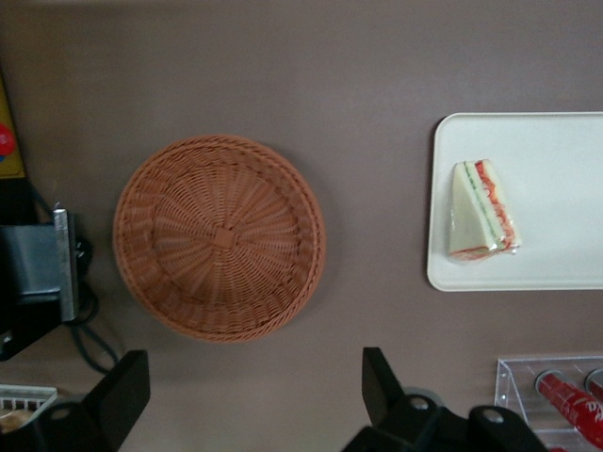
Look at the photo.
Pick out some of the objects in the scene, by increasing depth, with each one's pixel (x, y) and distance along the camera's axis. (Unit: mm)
1. wrapped sandwich: [482, 227], 497 mm
2. yellow emergency stop box: [11, 166], 503 mm
3. white tray: [549, 166], 534 mm
4. brown wicker basket: [220, 238], 542 mm
5. white plastic basket: [35, 399], 598 mm
6. clear plastic bin: [515, 391], 606 mm

